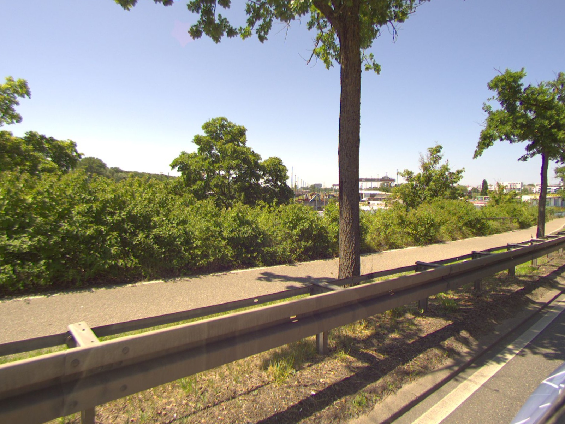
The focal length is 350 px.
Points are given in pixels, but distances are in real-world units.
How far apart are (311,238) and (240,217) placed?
215cm

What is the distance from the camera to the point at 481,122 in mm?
14871

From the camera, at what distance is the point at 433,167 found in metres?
21.7

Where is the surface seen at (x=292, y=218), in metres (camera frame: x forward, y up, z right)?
(8.53, -0.15, 0.24)

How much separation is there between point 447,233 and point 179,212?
11502 mm

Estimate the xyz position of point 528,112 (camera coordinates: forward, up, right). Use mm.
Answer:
(12447, 3355, 8578)

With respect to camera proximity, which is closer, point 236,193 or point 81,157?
point 81,157

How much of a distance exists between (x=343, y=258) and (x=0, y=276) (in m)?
6.57

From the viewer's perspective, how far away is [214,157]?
14.2 m

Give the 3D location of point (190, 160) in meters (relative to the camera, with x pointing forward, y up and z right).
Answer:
(13.42, 1.93, -3.55)

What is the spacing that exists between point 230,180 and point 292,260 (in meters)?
7.40

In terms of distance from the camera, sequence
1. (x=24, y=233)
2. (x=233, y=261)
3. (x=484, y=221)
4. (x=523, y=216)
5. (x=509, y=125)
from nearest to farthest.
(x=24, y=233) → (x=233, y=261) → (x=509, y=125) → (x=484, y=221) → (x=523, y=216)

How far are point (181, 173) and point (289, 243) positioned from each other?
23.4 ft

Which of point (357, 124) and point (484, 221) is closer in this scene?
point (357, 124)

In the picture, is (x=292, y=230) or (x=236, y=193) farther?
(x=236, y=193)

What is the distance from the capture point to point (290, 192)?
626 inches

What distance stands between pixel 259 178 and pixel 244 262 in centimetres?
872

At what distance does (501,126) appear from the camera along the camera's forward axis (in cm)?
1268

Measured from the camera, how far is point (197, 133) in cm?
1371

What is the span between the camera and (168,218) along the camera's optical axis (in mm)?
6547

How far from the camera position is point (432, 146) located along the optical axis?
21975 millimetres

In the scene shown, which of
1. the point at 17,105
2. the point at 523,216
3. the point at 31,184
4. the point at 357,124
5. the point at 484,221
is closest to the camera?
the point at 357,124

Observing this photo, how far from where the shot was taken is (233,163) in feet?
42.2
